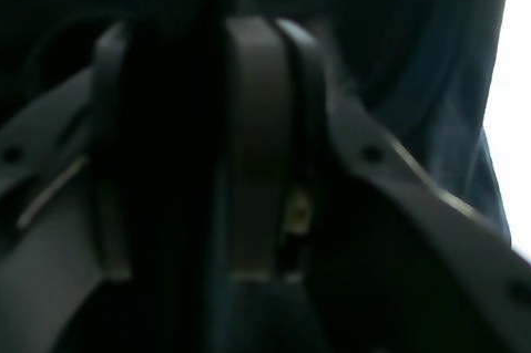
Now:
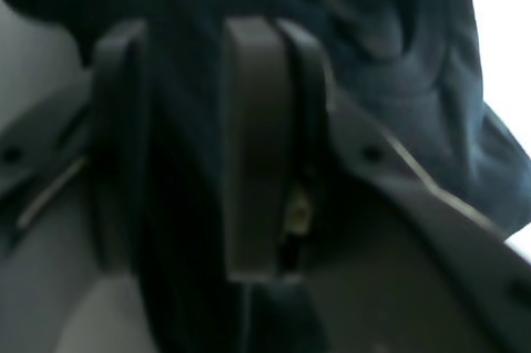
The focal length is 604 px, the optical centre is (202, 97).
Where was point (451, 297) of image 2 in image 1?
on the gripper
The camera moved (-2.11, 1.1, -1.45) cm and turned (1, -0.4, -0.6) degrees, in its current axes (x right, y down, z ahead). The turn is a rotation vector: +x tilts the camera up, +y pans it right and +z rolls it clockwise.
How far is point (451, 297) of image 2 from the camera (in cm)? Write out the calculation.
In image 1: it moves with the camera, so can't triangulate
Estimated depth ~ 6.3 cm
